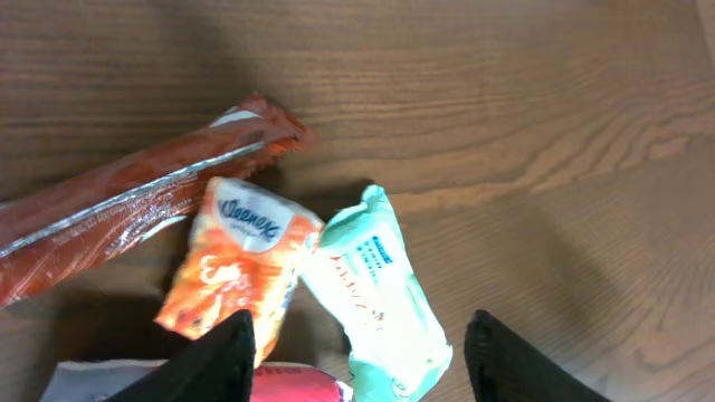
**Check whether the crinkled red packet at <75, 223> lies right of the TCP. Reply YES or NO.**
NO.

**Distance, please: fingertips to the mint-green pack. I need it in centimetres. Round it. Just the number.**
9

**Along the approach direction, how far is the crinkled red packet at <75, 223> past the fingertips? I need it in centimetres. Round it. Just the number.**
5

